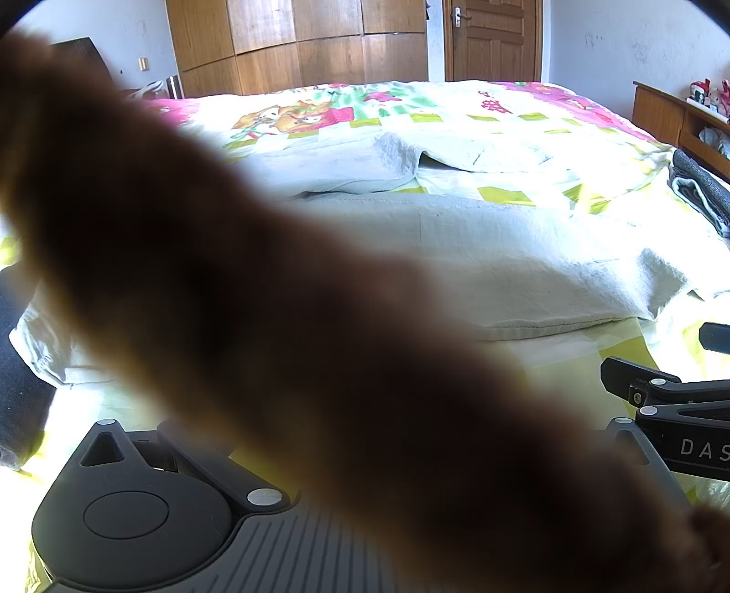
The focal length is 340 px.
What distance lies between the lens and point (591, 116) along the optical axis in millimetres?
636

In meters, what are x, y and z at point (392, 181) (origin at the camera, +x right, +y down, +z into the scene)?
(0.027, -0.136, 0.325)

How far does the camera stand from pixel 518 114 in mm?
561

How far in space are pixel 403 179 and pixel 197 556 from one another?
13.67 inches

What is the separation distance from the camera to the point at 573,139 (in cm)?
44.0

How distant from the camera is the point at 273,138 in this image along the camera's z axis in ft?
1.738

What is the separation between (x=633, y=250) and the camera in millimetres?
252

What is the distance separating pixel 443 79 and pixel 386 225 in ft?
8.950

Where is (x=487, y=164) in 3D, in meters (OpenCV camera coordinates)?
(0.149, -0.187, 0.371)

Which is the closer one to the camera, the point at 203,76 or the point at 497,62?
the point at 203,76

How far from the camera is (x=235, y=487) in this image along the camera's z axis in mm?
62

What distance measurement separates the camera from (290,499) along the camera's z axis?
0.061 meters

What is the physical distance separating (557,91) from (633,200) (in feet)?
3.338

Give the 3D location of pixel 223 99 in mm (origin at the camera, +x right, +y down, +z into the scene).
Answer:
(-504, -767, 948)

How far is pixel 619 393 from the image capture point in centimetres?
12.6

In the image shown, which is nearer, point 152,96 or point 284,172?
point 284,172

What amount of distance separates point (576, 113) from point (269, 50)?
6.262ft

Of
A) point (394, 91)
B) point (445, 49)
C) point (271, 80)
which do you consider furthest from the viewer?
point (445, 49)

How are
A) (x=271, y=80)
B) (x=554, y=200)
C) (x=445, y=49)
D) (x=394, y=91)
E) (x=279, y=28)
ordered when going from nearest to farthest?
(x=554, y=200)
(x=394, y=91)
(x=279, y=28)
(x=271, y=80)
(x=445, y=49)

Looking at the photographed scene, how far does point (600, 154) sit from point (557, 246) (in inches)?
12.68

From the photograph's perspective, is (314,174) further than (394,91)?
No

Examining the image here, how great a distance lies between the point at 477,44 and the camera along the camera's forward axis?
2.003 meters

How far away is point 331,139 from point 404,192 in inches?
9.84
